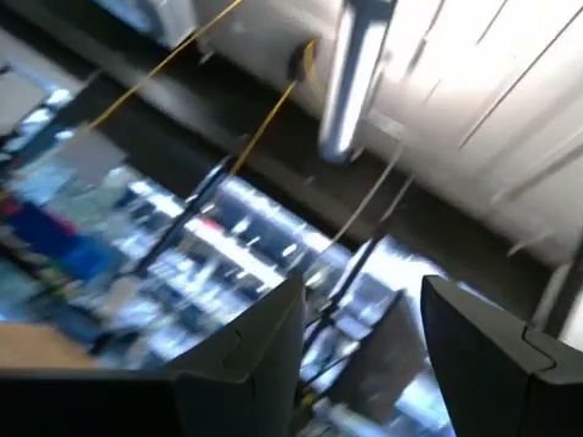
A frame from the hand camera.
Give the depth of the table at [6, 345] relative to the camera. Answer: I'd estimate 0.442 m.
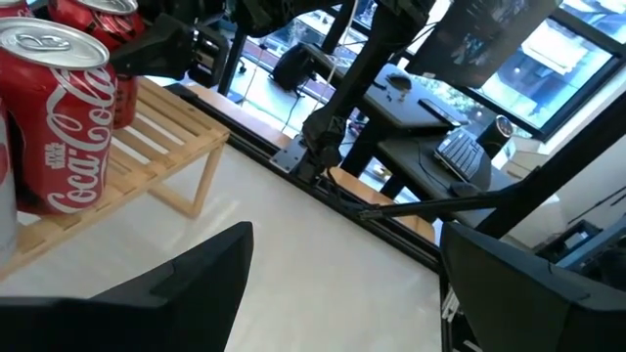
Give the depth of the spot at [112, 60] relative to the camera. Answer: I'd estimate 0.234 m.
